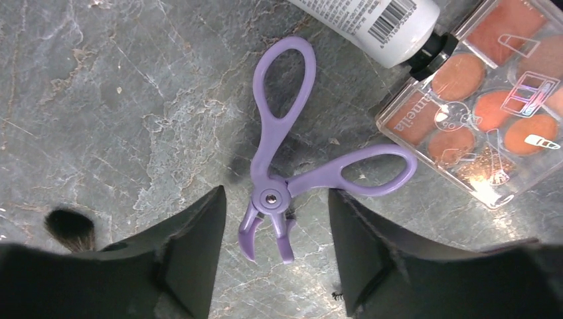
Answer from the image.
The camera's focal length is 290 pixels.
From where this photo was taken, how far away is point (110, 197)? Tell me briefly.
Estimated at 7.0 inches.
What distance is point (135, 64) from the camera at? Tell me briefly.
About 5.3 inches.
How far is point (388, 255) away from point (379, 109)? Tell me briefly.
Approximately 3.0 inches.
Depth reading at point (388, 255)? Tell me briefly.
Roughly 2.7 inches from the viewpoint.
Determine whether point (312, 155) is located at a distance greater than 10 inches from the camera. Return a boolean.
false
